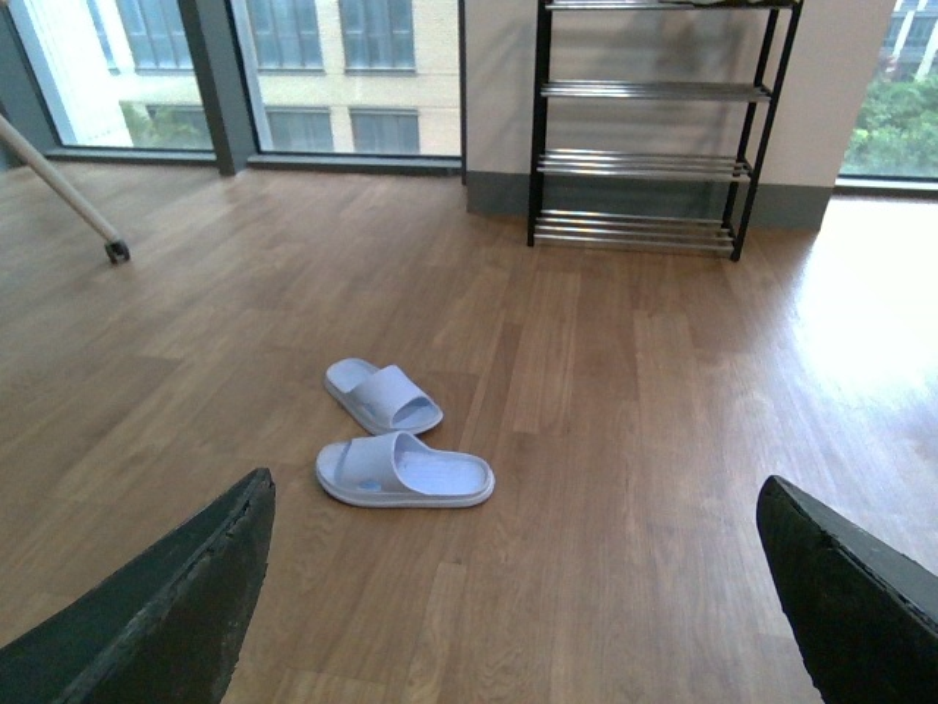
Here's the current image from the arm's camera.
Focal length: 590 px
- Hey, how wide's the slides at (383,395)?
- 107 millimeters.
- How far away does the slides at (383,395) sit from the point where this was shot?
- 879 millimeters.
